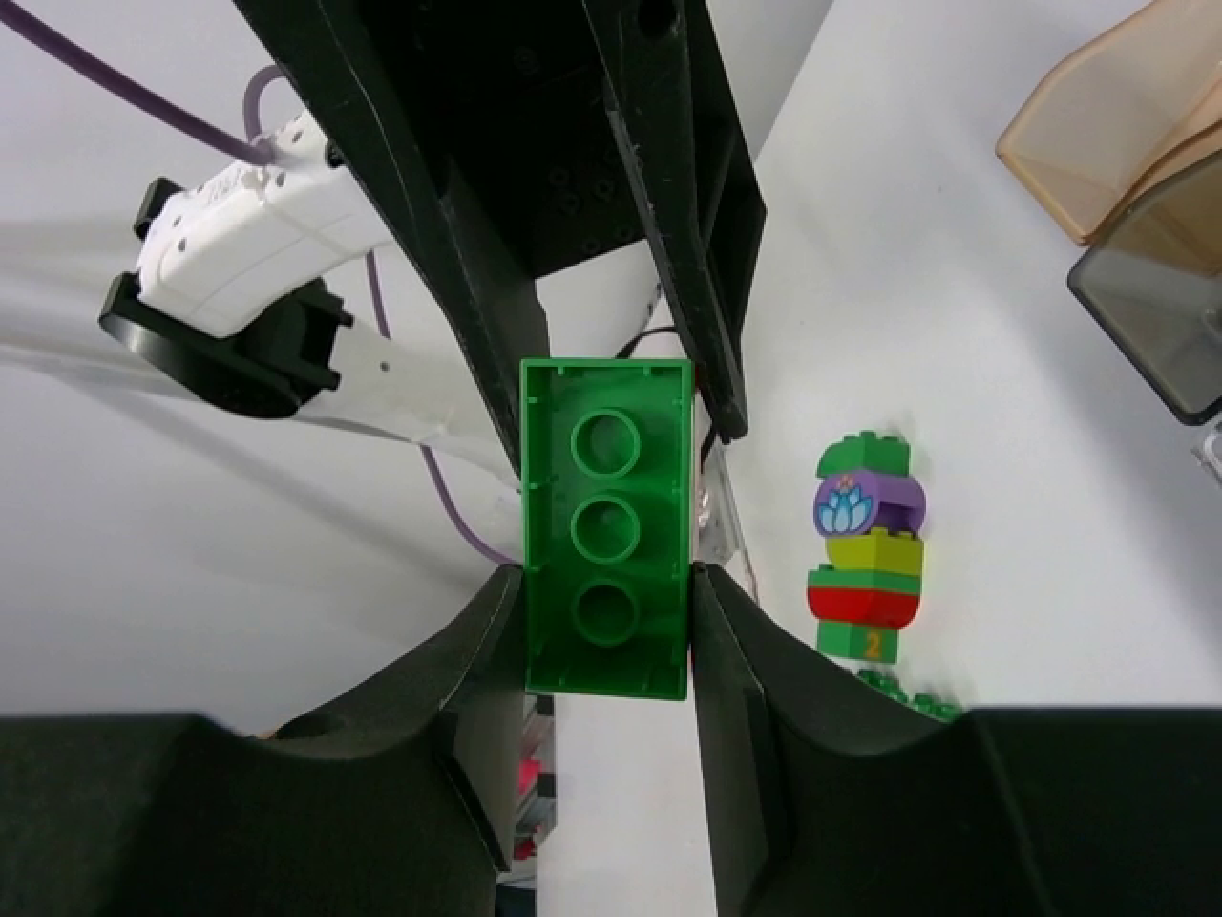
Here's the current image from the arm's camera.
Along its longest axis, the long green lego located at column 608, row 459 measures 6.2 cm.
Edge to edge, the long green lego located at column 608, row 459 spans 3.1 cm.
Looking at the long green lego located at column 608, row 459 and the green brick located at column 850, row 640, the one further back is the green brick.
